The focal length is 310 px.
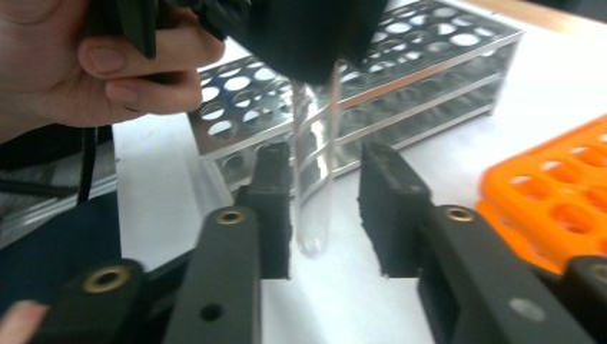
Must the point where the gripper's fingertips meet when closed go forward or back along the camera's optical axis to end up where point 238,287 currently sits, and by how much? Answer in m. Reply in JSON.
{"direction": "back", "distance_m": 0.061}

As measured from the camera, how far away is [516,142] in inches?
9.84

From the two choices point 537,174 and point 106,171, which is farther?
point 106,171

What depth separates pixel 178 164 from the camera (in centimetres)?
28.5

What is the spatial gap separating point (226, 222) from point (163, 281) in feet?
0.057

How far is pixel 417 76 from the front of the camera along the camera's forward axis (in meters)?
0.210

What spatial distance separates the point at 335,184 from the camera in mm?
244

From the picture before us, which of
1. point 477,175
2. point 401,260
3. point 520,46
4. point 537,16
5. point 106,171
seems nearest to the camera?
point 401,260

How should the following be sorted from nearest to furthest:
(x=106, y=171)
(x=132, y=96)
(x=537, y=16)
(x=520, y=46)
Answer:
(x=132, y=96)
(x=520, y=46)
(x=537, y=16)
(x=106, y=171)

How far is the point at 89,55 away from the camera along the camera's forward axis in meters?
0.143

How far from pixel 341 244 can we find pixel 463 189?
9.9 cm

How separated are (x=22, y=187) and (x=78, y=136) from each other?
0.272 meters

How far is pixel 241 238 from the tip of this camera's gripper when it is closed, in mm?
55

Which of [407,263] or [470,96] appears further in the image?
[470,96]

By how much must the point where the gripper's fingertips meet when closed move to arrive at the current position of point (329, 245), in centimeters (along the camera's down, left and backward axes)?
(4.3, -0.9, -9.7)

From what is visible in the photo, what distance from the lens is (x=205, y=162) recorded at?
18.2cm

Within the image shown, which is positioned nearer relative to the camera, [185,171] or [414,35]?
[414,35]

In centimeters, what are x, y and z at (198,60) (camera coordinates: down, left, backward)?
(-6.0, 5.6, -16.7)

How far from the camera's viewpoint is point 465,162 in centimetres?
24.3

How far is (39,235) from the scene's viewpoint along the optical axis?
0.994 feet

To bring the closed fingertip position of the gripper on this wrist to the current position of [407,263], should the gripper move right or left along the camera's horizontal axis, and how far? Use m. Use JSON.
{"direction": "right", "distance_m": 0.017}

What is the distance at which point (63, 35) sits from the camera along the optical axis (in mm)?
145

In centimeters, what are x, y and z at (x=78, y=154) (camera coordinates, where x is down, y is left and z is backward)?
(-7.8, 98.9, -135.8)

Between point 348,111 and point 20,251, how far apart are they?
32.8 centimetres

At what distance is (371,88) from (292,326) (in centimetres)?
15.3

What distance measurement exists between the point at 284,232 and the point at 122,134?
31.6 cm

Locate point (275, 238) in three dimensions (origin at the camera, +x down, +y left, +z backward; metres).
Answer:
(0.017, 0.007, -0.078)
